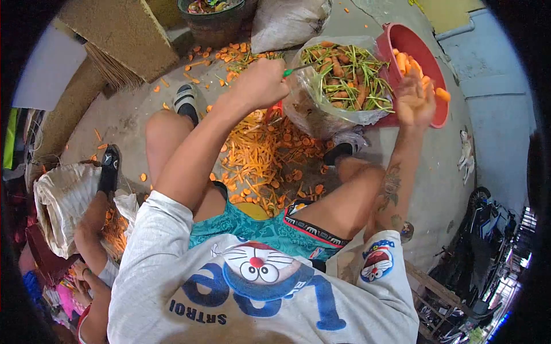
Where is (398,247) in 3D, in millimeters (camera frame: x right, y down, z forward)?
(249, 144, 264)

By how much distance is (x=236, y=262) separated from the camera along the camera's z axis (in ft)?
0.82

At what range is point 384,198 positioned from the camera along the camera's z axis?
0.32 metres

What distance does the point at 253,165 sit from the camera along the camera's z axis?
0.83 metres

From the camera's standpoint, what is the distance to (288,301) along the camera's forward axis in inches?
8.31

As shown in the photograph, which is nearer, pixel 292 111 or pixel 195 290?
pixel 195 290

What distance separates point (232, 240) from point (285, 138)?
23.01 inches

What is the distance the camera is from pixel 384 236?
0.967 feet

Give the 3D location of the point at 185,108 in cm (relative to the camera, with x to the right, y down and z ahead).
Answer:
(-38.5, -29.3, 67.1)

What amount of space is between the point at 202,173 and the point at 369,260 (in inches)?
13.41

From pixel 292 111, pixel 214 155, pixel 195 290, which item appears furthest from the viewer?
pixel 292 111

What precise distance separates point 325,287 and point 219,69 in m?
0.95

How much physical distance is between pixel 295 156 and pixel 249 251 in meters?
0.63

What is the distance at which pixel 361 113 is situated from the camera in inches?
17.76

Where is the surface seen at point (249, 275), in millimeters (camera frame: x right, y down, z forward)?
(-37, 158, 242)

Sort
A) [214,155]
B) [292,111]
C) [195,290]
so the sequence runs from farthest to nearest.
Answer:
[292,111], [214,155], [195,290]

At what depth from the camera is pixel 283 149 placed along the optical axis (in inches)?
33.46

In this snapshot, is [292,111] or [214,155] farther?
[292,111]

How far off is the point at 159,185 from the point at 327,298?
324 millimetres

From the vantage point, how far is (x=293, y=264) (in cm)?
27.1

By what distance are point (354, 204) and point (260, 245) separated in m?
0.25

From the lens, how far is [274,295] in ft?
0.72
